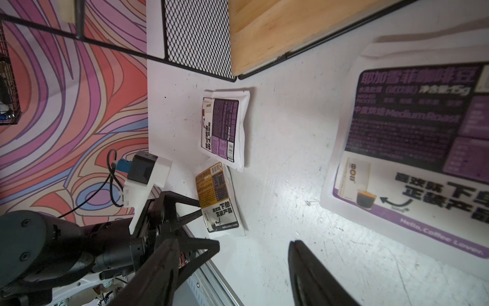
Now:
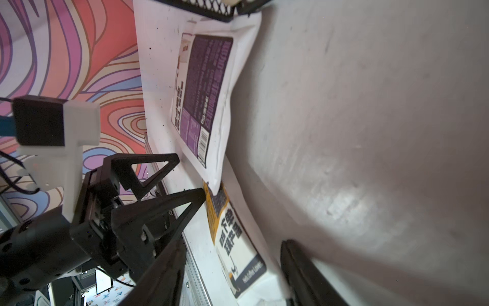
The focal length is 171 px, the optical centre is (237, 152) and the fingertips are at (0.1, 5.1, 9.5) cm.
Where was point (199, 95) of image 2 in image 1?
[223, 126]
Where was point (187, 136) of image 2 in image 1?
[218, 150]
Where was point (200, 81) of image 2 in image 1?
[223, 120]
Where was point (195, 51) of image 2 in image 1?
[216, 106]
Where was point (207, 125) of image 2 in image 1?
[231, 140]
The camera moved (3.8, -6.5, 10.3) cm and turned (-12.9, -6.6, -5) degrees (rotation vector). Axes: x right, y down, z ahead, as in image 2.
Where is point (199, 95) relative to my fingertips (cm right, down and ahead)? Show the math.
Same point in image 1: (223, 126)
Lens distortion: small
Without the rotation = (223, 126) rotated by (12.9, 6.6, 5) degrees = (247, 84)
Parallax in x = 247 - 199 = 48 px
Pixels from centre = 247 - 237 = 10 px
Depth = (focal length * move right - pixels from centre * move ahead) / parallax = (171 * 3.8 - 10 * 10.3) / 48 = (649.8 - 103) / 48 = 546.8 / 48 = 11.4 cm
Right of the camera ≈ -2.5 cm
Down from the camera ≈ -3.6 cm
From the fingertips = (right, down, depth) - fingertips = (-2.5, -3.6, 11.4) - (0.1, 5.1, 9.5) = (-2.6, -8.7, 1.9) cm
Would closing now pinch that exact spot? no
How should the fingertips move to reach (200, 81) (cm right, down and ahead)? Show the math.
Same point in image 1: (223, 120)
Lens distortion: small
Without the rotation = (223, 120) rotated by (12.9, 6.6, 5) degrees = (247, 77)
Parallax in x = 247 - 200 = 47 px
Pixels from centre = 247 - 237 = 10 px
Depth = (focal length * move right - pixels from centre * move ahead) / parallax = (171 * 3.8 - 10 * 10.3) / 47 = (649.8 - 103) / 47 = 546.8 / 47 = 11.6 cm
Right of the camera ≈ -2.5 cm
Down from the camera ≈ -4.5 cm
From the fingertips = (right, down, depth) - fingertips = (-2.5, -4.5, 11.6) - (0.1, 5.1, 9.5) = (-2.6, -9.6, 2.1) cm
Would closing now pinch that exact spot? no
